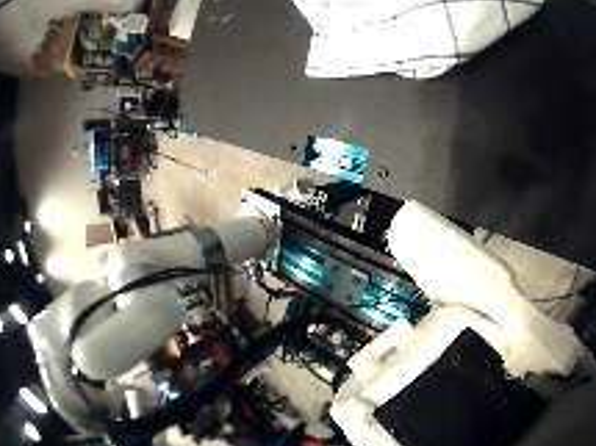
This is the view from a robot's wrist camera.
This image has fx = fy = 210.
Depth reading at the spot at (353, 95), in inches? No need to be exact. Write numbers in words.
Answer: nine inches
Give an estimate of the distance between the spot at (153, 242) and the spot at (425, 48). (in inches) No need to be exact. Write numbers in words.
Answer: seventeen inches
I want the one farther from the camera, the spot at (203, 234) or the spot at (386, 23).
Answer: the spot at (203, 234)
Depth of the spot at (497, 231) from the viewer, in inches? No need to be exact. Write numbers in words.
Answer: six inches
